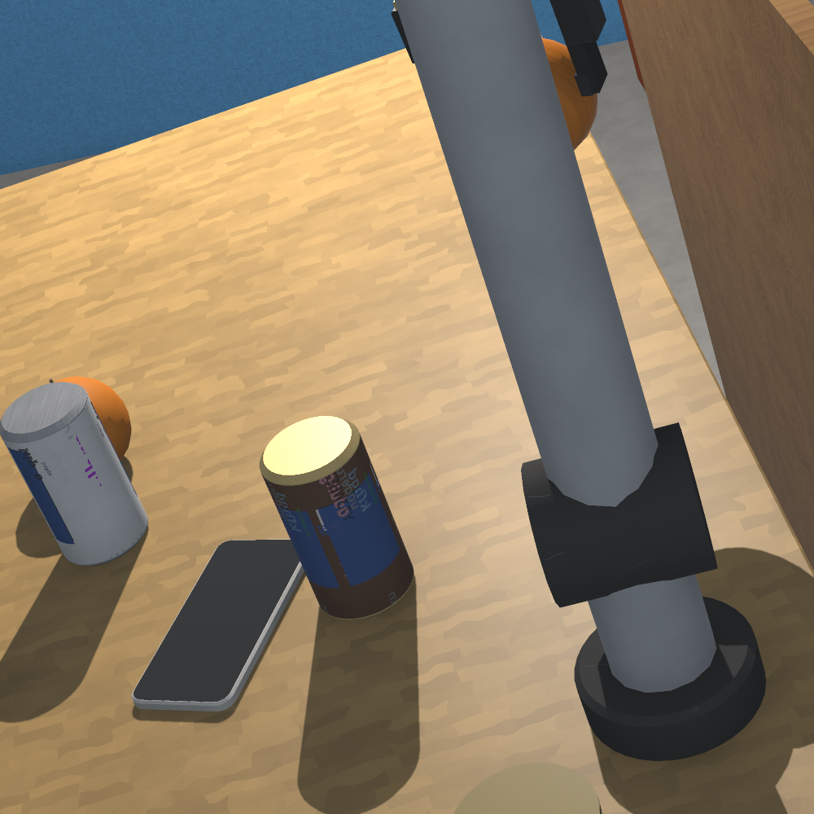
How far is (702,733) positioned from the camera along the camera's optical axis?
1038 mm

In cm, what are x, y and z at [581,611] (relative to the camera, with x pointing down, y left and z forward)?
(12.5, -10.7, 117.4)

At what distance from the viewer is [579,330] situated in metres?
0.933

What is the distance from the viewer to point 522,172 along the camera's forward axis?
0.894m

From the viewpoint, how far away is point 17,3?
4.049 metres

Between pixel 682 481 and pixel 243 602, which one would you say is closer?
pixel 682 481

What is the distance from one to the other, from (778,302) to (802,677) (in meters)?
0.571

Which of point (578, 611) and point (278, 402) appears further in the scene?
point (278, 402)

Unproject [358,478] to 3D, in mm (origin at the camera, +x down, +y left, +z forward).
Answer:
(44, 30, 1180)

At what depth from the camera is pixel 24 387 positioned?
1.612 metres

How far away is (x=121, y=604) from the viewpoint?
4.344 ft

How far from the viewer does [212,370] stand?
5.056ft

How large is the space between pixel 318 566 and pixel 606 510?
0.922ft

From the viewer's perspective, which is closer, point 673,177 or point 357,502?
point 357,502

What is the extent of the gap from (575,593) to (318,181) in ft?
2.737

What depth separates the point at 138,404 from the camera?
5.029 feet

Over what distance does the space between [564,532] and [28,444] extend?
47.0 centimetres
